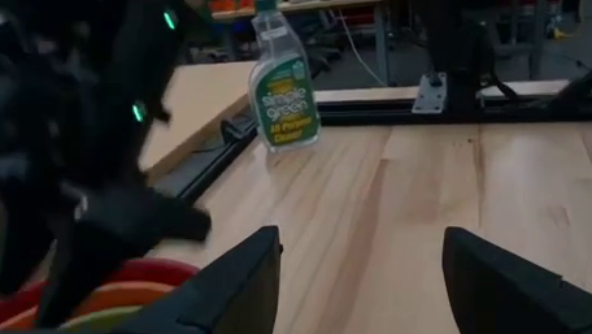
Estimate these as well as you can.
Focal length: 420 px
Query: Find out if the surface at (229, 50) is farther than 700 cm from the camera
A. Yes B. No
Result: B
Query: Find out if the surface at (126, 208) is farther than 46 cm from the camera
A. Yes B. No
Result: B
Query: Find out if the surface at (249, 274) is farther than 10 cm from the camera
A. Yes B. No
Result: B
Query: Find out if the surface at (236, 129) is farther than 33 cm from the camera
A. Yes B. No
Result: A
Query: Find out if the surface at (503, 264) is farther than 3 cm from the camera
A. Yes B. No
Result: A
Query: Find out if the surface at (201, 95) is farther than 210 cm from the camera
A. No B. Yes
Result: A
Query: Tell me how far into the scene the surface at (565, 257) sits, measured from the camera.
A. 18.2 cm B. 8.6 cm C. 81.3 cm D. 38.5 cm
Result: D
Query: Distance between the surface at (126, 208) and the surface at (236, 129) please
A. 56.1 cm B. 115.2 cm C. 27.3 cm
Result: A
